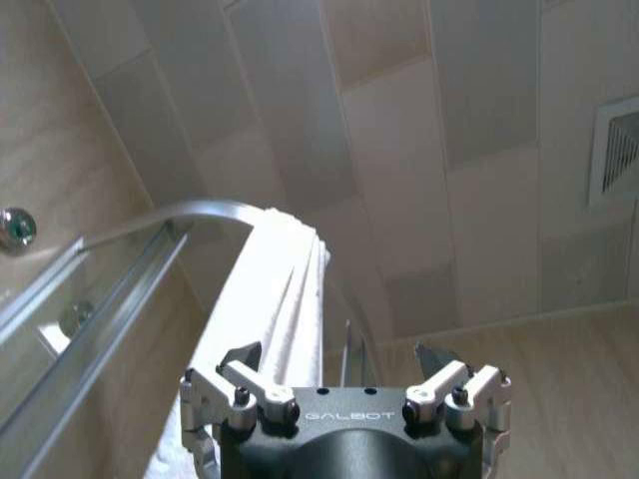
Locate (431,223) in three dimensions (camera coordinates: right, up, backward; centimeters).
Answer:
(42.7, 6.2, -126.0)

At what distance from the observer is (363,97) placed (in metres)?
1.096

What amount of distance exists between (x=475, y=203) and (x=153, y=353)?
1.333 m

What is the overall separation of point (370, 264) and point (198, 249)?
0.779 meters

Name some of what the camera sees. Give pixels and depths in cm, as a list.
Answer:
- folded white towel (270, 300): 67.0 cm

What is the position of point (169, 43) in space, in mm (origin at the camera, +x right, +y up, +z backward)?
(-524, 517, -1106)

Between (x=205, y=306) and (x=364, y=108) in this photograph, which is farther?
(x=205, y=306)

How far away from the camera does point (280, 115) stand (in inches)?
45.70

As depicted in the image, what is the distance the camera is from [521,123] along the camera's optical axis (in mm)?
1064

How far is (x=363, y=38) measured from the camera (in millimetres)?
1020

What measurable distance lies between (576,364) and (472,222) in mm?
558

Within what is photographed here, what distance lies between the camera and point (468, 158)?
3.722 ft

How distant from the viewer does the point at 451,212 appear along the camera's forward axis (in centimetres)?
123.0

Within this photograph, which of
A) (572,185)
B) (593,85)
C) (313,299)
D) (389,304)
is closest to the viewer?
(313,299)

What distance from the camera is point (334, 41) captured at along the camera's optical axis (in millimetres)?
1035

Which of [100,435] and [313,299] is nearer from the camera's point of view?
[313,299]

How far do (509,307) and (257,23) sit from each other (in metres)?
1.296

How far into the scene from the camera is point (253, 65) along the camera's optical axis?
1.100m
